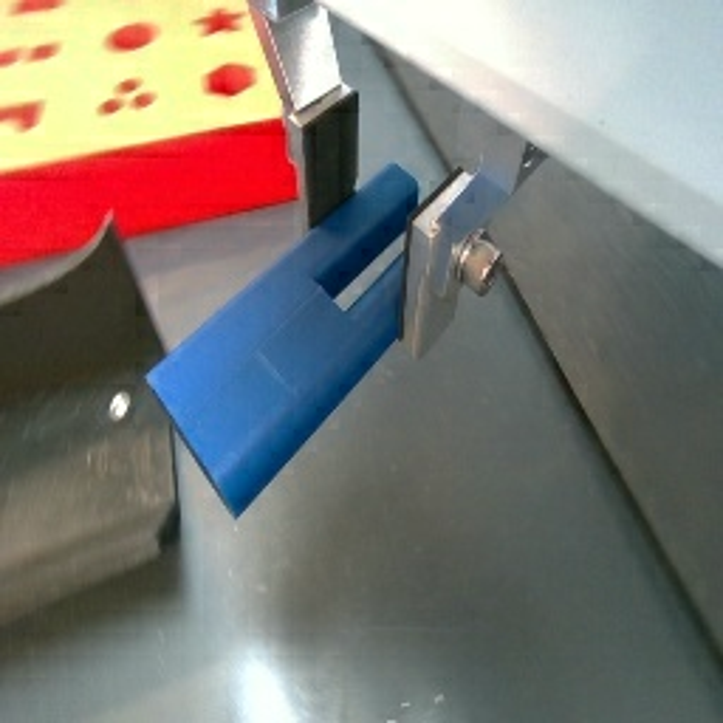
Could you estimate how far pixel column 351, row 532 is from the camera?
The camera depth at pixel column 351, row 532 is 205 millimeters.
Which is closer to the camera if you compare pixel column 453, row 244 and pixel column 628, row 549?
Between pixel column 628, row 549 and pixel column 453, row 244, the nearer to the camera turns out to be pixel column 453, row 244.
am i right that pixel column 38, row 184 is further from camera than pixel column 569, row 515
yes
What's the z-distance of pixel column 306, row 574 from the camera?
The camera is separated from pixel column 306, row 574 by 196 millimeters.
